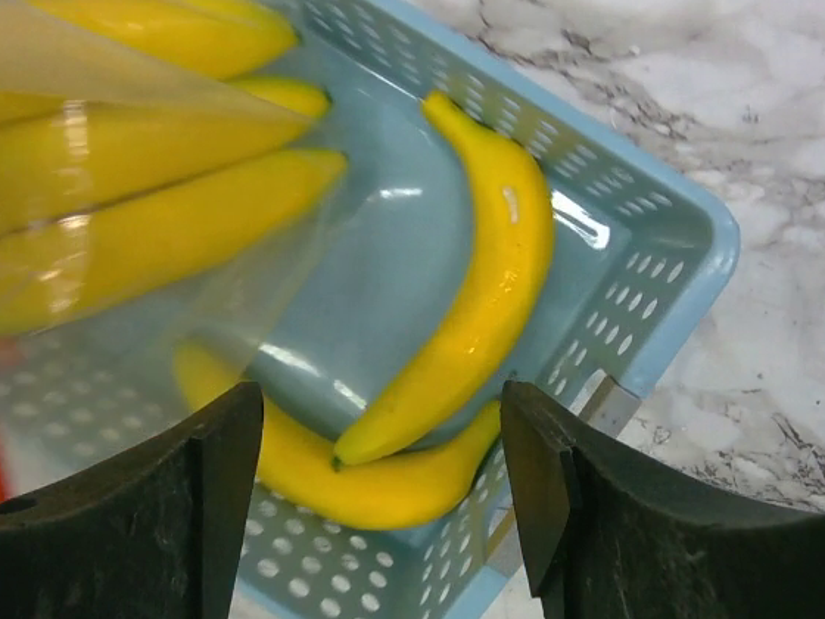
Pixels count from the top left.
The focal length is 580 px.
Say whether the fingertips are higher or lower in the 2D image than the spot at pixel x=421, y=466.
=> higher
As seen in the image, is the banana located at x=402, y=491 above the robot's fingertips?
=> no
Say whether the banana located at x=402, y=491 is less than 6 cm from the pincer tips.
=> no
